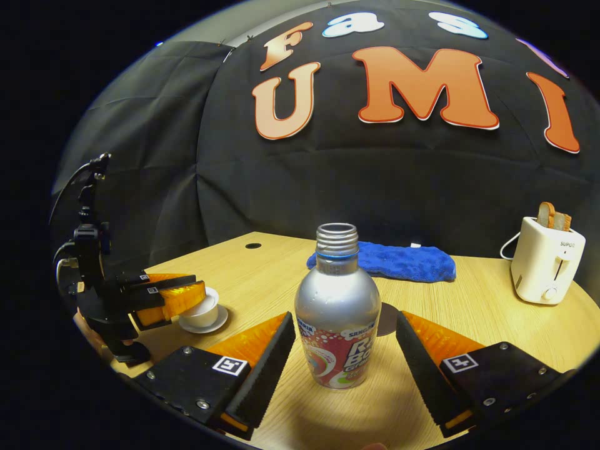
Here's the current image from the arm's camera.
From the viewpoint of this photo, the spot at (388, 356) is 184 mm away.
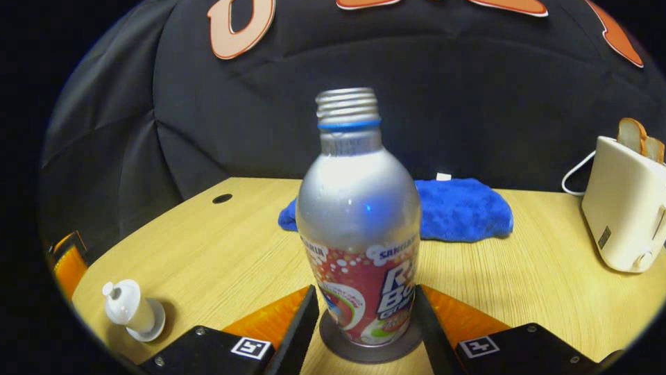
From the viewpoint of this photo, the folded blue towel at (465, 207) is 273 mm away.
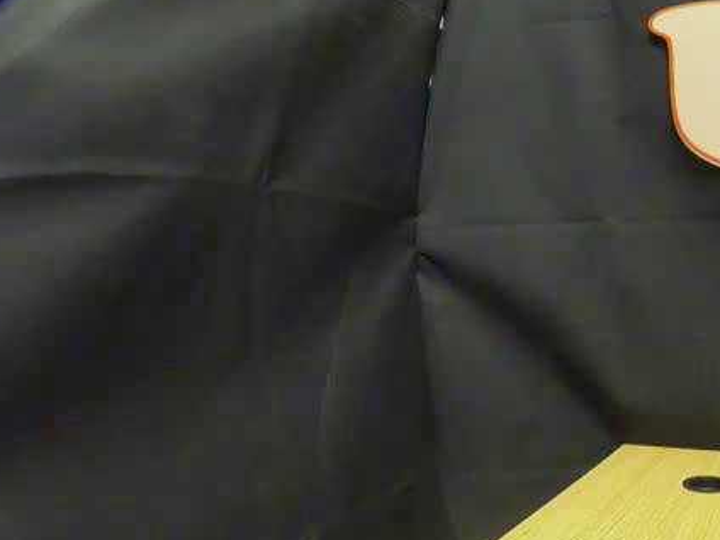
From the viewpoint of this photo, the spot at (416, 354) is 740 mm away.
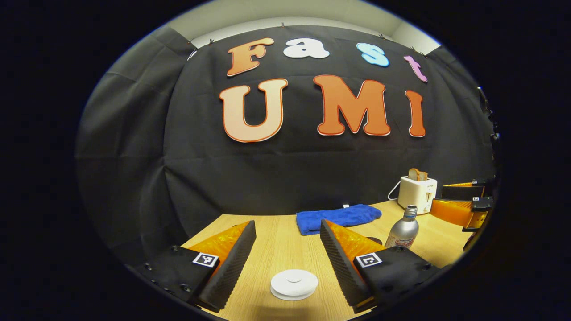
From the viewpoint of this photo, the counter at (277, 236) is 461 mm away.
